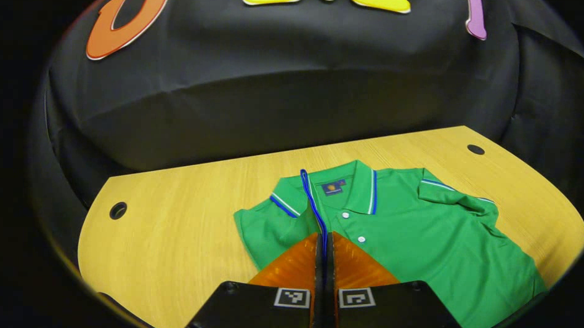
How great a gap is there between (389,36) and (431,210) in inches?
14.51

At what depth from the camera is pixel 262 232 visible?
0.214 m

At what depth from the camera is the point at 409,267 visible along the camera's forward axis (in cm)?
14.6

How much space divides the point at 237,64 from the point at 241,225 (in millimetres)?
286

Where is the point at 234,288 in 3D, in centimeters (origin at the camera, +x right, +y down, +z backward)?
(-2.9, 6.3, -7.0)

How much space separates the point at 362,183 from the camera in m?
0.270

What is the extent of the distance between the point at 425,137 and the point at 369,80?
216 mm

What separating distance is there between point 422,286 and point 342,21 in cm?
41.1

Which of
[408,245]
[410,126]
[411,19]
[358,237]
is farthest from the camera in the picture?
[410,126]

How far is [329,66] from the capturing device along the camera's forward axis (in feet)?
1.023

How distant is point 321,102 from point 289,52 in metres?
0.125

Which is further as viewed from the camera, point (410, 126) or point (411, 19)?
point (410, 126)

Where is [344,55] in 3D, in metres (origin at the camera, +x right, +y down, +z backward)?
(0.087, -0.226, -0.301)

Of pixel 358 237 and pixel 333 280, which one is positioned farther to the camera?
pixel 358 237

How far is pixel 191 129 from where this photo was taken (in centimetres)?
34.9

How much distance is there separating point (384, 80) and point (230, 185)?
1.213 feet

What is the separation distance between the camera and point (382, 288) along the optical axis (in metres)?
0.062

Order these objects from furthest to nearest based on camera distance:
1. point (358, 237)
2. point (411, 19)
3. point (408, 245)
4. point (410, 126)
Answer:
point (410, 126) > point (411, 19) > point (358, 237) > point (408, 245)

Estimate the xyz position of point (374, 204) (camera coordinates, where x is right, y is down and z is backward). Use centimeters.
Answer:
(10.7, 6.2, -23.9)

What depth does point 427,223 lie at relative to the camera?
0.619 feet

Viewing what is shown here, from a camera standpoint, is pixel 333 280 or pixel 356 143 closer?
pixel 333 280

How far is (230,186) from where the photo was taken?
1.013 feet

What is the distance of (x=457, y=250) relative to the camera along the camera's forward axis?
14.1cm
